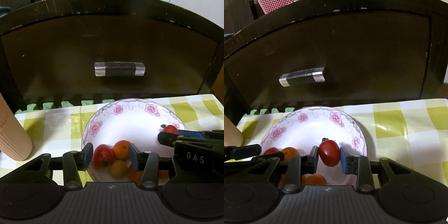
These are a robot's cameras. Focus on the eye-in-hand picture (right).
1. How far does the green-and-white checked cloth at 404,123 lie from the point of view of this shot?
Around 20.4 cm.
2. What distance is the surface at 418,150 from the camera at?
Around 16.7 cm.
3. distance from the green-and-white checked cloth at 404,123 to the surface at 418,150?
Around 5.5 cm.
